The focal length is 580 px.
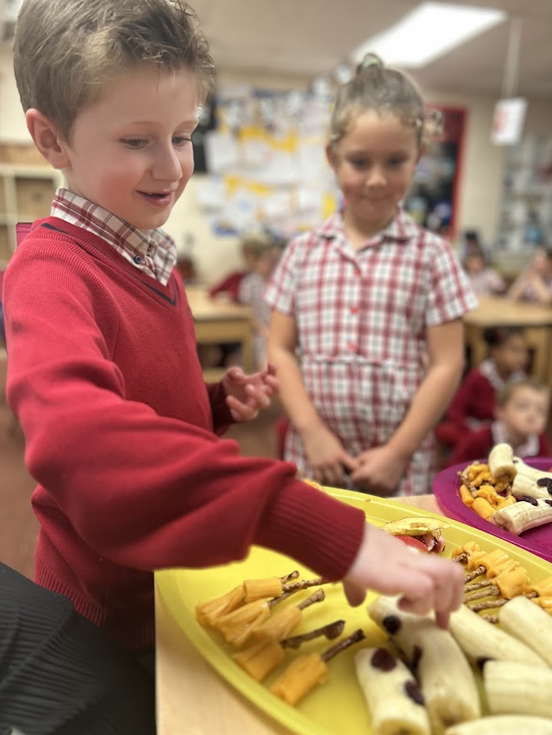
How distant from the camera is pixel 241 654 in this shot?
1.57 ft

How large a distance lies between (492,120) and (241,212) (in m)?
2.80

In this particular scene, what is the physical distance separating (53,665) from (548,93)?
22.7ft

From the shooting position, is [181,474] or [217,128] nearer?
[181,474]

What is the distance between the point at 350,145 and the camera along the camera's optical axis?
104 cm

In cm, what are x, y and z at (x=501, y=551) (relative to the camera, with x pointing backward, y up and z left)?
(-64, -20, -25)

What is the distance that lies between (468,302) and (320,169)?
4.69 metres

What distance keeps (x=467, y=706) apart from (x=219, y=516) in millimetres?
234

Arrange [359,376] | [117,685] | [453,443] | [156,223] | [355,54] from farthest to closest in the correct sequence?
[355,54], [453,443], [359,376], [156,223], [117,685]

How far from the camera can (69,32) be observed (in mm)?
517

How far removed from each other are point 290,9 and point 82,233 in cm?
382

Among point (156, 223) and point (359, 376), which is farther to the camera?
point (359, 376)

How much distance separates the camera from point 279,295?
1.25 meters

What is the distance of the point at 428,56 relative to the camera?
474 cm

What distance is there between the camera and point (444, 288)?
1122mm

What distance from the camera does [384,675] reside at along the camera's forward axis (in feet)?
1.48

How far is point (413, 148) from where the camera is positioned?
1043 millimetres

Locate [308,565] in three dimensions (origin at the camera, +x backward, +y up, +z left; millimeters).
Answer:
(-440, -151, -25)

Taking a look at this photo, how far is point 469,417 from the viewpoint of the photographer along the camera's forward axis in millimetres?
2669

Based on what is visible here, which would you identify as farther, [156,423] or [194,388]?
[194,388]

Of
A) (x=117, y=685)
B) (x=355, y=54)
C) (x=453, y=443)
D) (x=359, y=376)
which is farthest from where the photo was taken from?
(x=355, y=54)

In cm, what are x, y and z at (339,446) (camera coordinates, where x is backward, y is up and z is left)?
(-116, -16, -13)

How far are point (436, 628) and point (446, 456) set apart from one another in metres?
2.30
